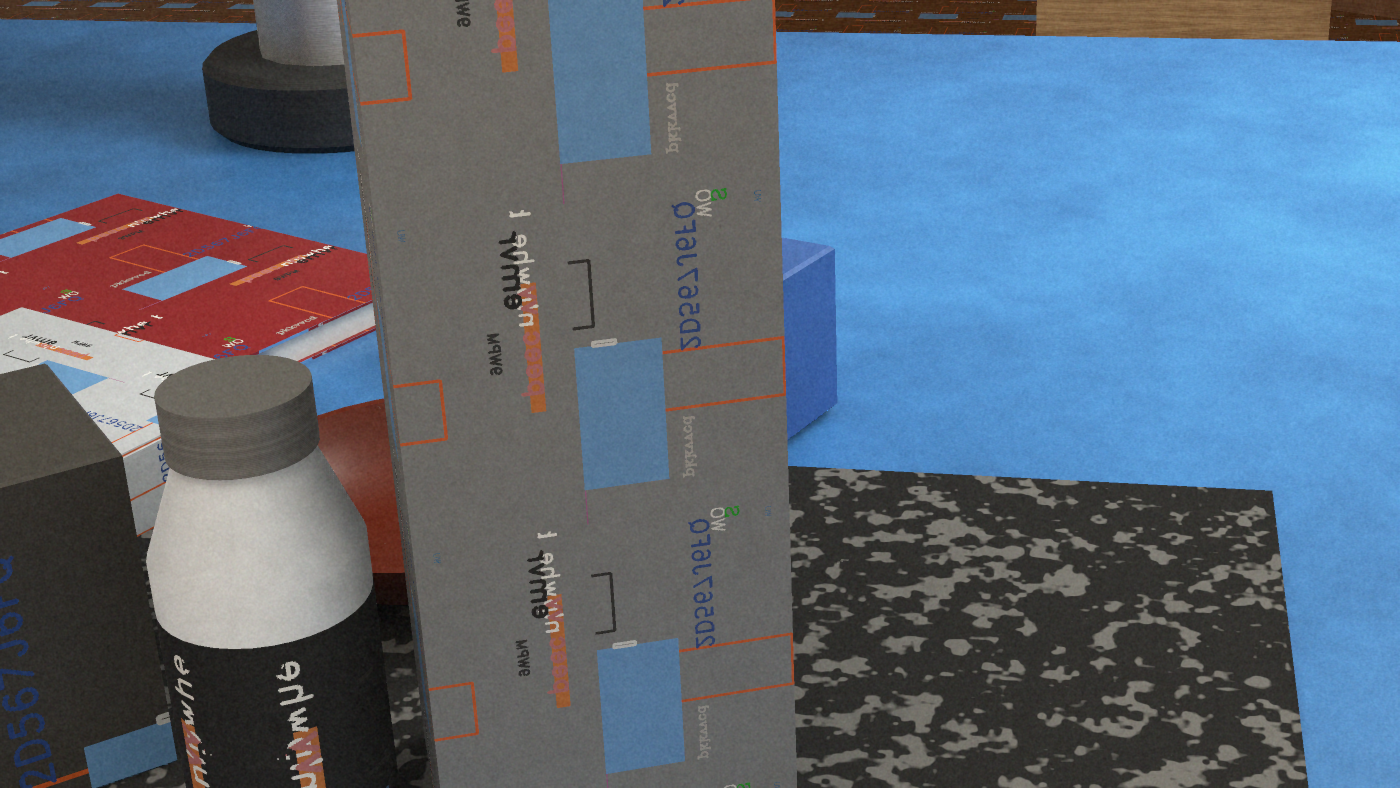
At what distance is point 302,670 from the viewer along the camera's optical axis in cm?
39.0

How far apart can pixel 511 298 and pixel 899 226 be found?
1.482 feet

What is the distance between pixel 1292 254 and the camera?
74.8 centimetres

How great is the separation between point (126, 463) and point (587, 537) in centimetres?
23.1

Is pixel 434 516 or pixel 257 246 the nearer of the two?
pixel 434 516

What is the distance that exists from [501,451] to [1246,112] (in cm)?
63.1

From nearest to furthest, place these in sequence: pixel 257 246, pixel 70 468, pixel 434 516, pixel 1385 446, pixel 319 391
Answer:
pixel 434 516 < pixel 70 468 < pixel 1385 446 < pixel 319 391 < pixel 257 246

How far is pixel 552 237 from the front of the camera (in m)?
0.358

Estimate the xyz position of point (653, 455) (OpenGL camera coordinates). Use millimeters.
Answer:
(-9, -12, -379)

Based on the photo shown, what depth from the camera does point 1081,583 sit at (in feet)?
1.730

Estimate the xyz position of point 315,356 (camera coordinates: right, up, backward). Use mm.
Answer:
(-134, 13, -696)

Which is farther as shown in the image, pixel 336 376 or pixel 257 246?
pixel 257 246

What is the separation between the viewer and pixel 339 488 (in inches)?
15.61

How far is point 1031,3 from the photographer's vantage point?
422.2 cm

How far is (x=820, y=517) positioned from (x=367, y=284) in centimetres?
23.5

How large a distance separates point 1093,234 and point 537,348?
0.453m

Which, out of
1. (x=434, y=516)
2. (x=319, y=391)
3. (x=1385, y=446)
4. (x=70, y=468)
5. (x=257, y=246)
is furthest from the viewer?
(x=257, y=246)

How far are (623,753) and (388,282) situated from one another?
113 millimetres

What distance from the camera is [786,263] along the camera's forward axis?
1.972 feet

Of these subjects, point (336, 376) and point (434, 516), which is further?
point (336, 376)

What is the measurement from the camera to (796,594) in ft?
1.735

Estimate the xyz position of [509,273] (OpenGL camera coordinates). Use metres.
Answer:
(-0.034, 0.022, -0.358)

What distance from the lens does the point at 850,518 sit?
56.6cm
